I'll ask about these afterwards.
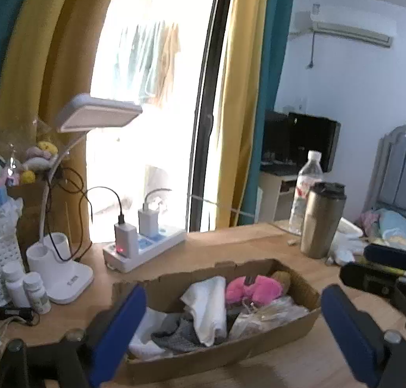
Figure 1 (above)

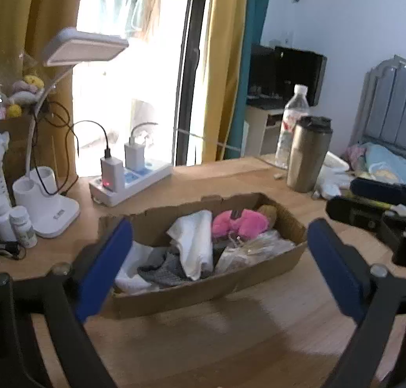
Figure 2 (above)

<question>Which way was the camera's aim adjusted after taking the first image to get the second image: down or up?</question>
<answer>down</answer>
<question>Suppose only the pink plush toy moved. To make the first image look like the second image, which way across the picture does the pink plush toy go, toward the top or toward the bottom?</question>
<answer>toward the top</answer>
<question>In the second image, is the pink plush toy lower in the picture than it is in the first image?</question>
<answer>no</answer>
